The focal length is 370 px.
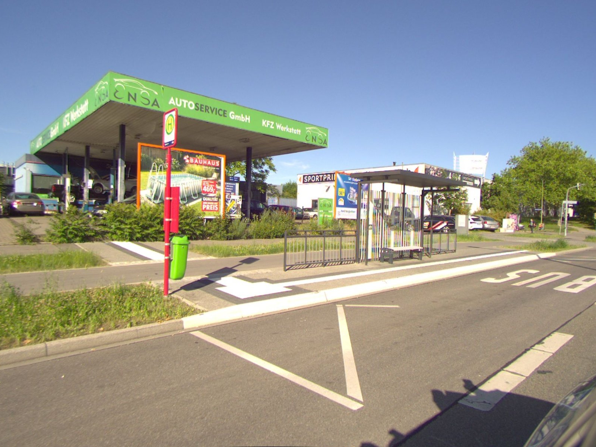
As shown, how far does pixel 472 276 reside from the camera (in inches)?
410

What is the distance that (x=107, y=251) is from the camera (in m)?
10.4

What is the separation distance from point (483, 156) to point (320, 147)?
70697 millimetres

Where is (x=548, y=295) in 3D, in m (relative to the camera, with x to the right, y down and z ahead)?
(5.08, 1.42, 7.94)

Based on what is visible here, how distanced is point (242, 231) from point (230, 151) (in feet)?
35.5

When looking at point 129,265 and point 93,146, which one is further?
point 93,146

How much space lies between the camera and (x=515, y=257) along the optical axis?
14.7m

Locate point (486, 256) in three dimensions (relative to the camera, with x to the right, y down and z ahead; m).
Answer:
(7.02, 1.17, 14.41)

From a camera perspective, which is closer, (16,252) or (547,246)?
(16,252)

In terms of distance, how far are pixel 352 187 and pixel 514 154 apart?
73.3 meters

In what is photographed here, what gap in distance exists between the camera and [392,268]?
1026 cm

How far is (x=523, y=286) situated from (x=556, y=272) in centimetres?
363

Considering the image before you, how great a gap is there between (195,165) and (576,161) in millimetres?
83835

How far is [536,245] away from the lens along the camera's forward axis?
20.7m

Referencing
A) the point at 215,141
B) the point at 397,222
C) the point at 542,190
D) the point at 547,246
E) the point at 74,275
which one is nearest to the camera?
the point at 74,275

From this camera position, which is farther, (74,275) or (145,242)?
(145,242)

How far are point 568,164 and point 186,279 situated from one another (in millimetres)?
77734

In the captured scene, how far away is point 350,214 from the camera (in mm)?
22892

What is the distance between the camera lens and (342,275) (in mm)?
8738

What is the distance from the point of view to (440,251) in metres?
15.3

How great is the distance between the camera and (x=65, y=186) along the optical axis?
24340 millimetres

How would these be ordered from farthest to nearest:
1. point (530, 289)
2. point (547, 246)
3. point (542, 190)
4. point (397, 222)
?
point (542, 190)
point (547, 246)
point (397, 222)
point (530, 289)

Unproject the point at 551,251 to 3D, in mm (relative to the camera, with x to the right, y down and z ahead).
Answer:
(11750, 1280, 18112)
